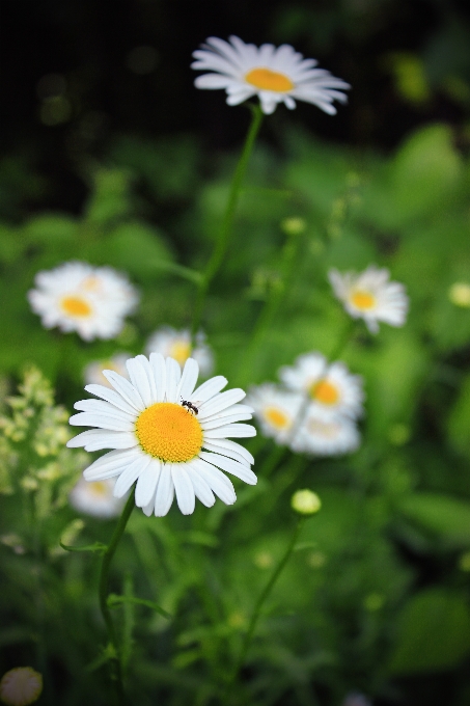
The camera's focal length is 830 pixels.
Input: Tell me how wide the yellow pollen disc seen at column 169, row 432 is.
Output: 1.8 cm
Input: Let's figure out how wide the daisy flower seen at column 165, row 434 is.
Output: 4.7 cm
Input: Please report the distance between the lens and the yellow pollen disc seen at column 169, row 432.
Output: 21.3 cm
